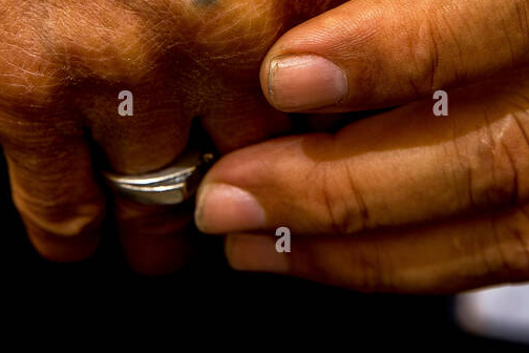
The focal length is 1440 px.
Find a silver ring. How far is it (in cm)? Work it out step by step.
Position in the image: (162, 179)
Edge pixels: (110, 187), (211, 165)
Apparent span = √((211 − 110)² + (187 − 165)²) = 103 px
Actual span ≈ 1.9 cm
Distance from the camera = focal length × actual span / apparent span = 1440 × 1.9 / 103 = 26.6 cm
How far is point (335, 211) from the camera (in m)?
0.256
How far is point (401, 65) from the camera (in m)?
0.235
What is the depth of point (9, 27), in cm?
23.5
